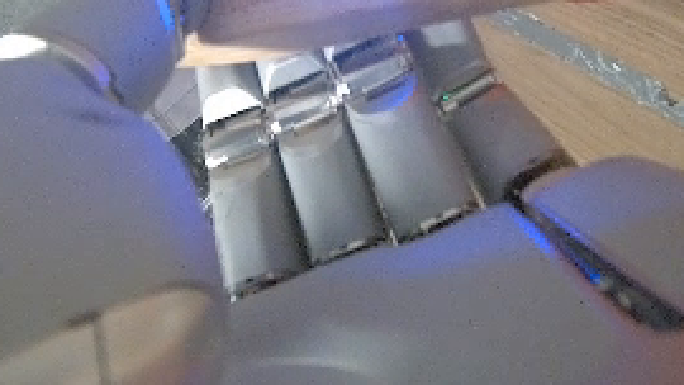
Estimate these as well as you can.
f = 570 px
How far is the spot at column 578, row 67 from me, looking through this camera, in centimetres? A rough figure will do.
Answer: Approx. 29 cm.
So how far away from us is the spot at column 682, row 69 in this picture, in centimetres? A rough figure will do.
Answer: Approx. 24 cm.
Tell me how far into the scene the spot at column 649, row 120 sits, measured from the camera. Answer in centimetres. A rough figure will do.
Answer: Approx. 28 cm.
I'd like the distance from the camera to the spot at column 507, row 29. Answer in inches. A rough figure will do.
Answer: Approx. 13 in.
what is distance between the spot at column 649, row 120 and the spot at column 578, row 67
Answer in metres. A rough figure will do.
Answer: Approx. 0.04 m.
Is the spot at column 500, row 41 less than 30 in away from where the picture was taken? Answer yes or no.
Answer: Yes.
